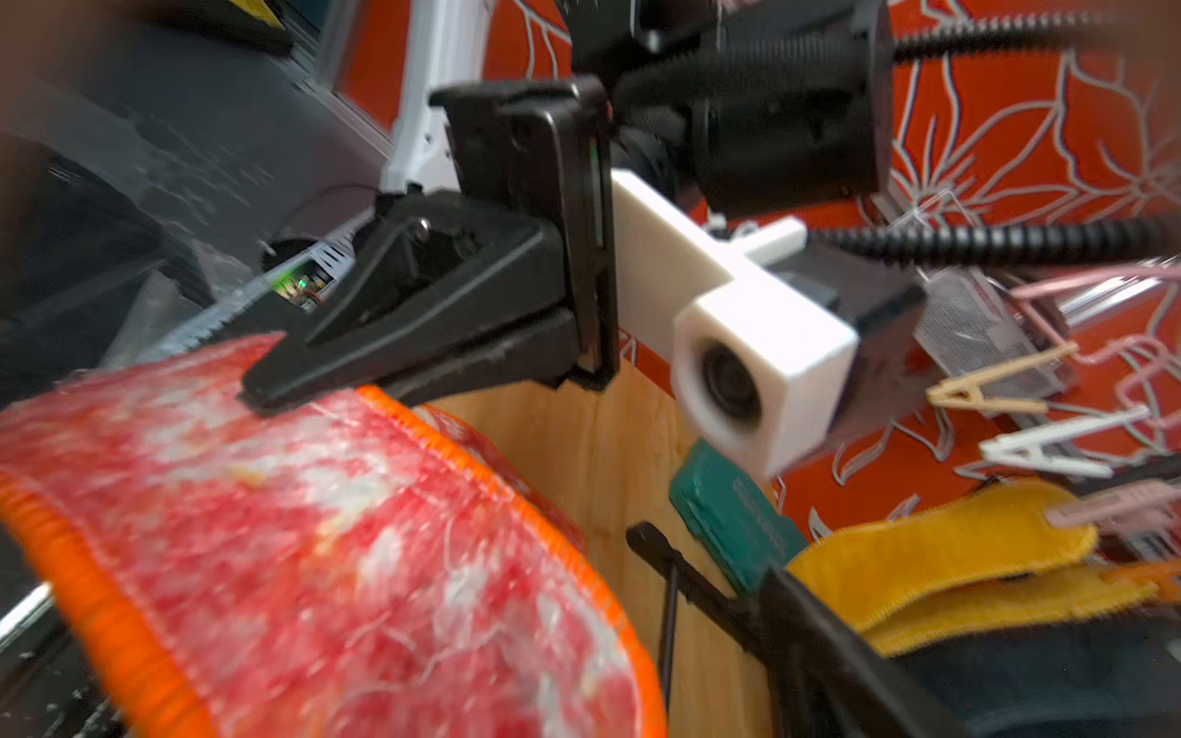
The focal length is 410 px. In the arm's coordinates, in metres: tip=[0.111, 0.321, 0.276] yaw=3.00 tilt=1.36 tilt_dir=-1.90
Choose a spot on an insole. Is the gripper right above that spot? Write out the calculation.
Insole: pixel (318, 544)
Going straight down, the gripper lands at: (580, 595)
Offset right in the picture ≈ -0.053 m
Offset up in the picture ≈ 0.004 m
Picture right, in the arm's axes = (cos(yaw), sin(yaw)) = (cos(3.00), sin(3.00)) = (-0.990, 0.141)
Picture up, in the arm's axes = (-sin(yaw), cos(yaw)) = (-0.141, -0.990)
Move = offset right × picture right + offset up × picture up = -0.053 × (-0.990, 0.141) + 0.004 × (-0.141, -0.990) = (0.052, -0.011) m
New position = tip + move = (0.111, 0.321) + (0.052, -0.011) = (0.163, 0.310) m
Length of the move = √(0.052² + (-0.011)²) = 0.053 m
Lined up (within 0.02 m)? 0.053 ≥ 0.02, so no
